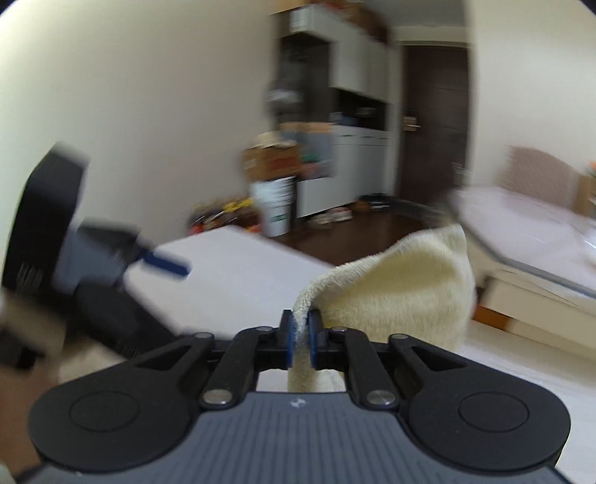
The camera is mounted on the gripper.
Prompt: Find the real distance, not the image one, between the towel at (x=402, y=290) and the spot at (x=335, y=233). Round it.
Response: 2.2 meters.

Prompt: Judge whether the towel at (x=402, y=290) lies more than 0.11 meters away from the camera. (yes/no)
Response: Yes.

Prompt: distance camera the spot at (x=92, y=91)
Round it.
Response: 1.1 meters.

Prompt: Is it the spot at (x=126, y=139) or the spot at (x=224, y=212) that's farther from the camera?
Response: The spot at (x=224, y=212).

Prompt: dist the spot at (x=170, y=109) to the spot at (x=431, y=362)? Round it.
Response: 1.9 meters.

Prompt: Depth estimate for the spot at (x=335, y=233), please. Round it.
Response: 2.3 meters.

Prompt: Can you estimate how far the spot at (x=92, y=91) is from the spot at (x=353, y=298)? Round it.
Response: 1.8 meters.

